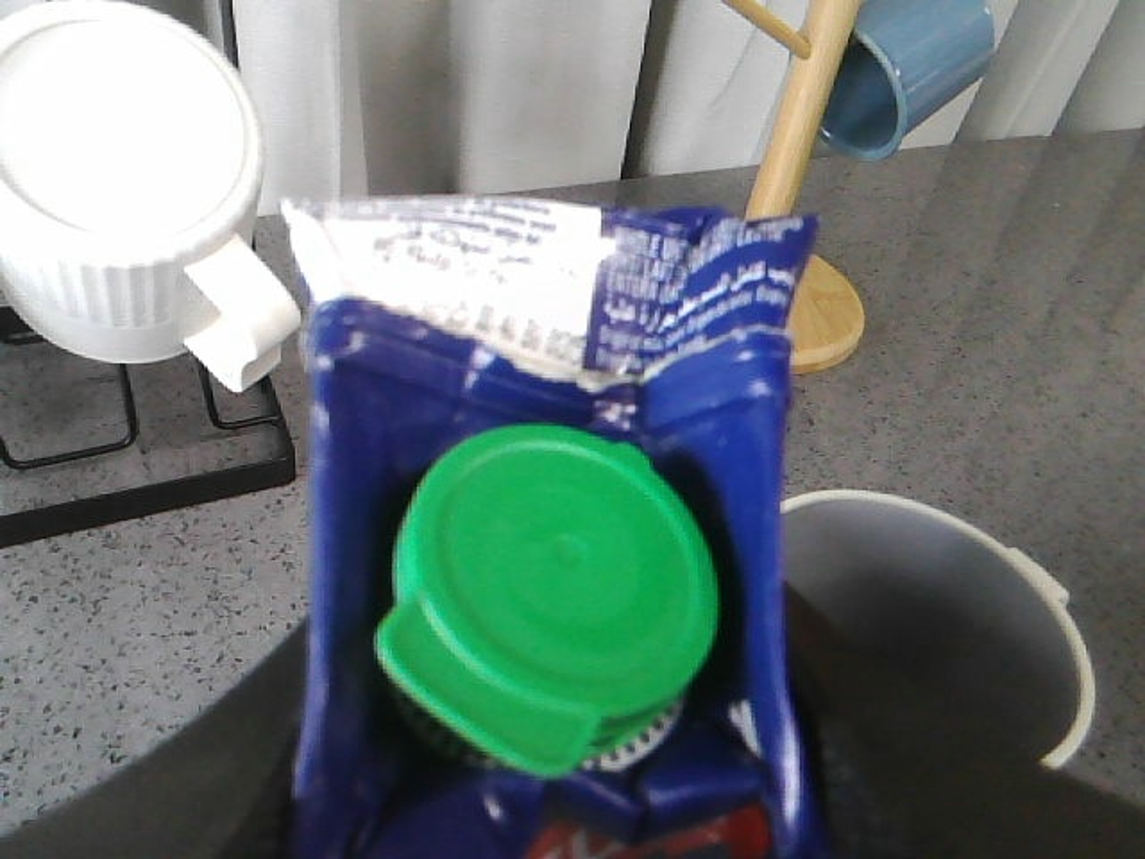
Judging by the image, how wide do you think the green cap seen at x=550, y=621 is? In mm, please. That'd be about 30 mm.
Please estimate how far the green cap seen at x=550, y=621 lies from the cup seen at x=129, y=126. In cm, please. About 21.3 cm, straight-line.
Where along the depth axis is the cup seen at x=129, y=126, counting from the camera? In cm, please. Depth: 23.4 cm.
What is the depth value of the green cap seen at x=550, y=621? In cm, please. Roughly 8.0 cm from the viewpoint.
